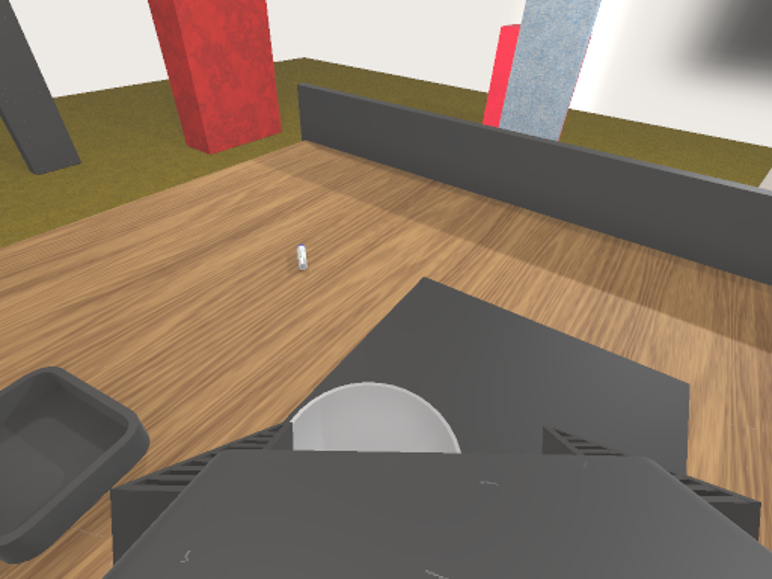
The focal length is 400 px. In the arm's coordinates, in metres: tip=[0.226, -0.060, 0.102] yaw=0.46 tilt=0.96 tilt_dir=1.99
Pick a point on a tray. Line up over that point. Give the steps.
Tray: pixel (53, 453)
Where the gripper would land if lowered vertically: (398, 547)
Error right in the picture: about -0.259 m
Error up in the picture: about 0.058 m
Picture right, in the arm's axes = (cos(yaw), sin(yaw)) = (cos(0.46), sin(0.46)) = (0.896, 0.444)
Picture up, in the arm's axes = (-sin(yaw), cos(yaw)) = (-0.444, 0.896)
Move = error right * picture right + error up * picture up = -0.259 * (0.896, 0.444) + 0.058 * (-0.444, 0.896) = (-0.258, -0.063) m
New position = tip + move = (0.226, -0.060) + (-0.258, -0.063) = (-0.032, -0.123) m
Distance to move = sqrt((-0.258)^2 + (-0.063)^2) = 0.266 m
Lined up already (within 0.02 m)? 0.266 >= 0.02, so no
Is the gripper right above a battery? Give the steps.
Battery: pixel (302, 257)
Where the gripper would land if lowered vertically: (398, 547)
Error right in the picture: about -0.120 m
Error up in the picture: about 0.319 m
Picture right, in the arm's axes = (cos(yaw), sin(yaw)) = (cos(0.46), sin(0.46)) = (0.896, 0.444)
Picture up, in the arm's axes = (-sin(yaw), cos(yaw)) = (-0.444, 0.896)
Move = error right * picture right + error up * picture up = -0.120 * (0.896, 0.444) + 0.319 * (-0.444, 0.896) = (-0.249, 0.233) m
New position = tip + move = (0.226, -0.060) + (-0.249, 0.233) = (-0.023, 0.173) m
Distance to move = sqrt((-0.249)^2 + 0.233^2) = 0.341 m
Lined up (within 0.02 m)? 0.341 >= 0.02, so no
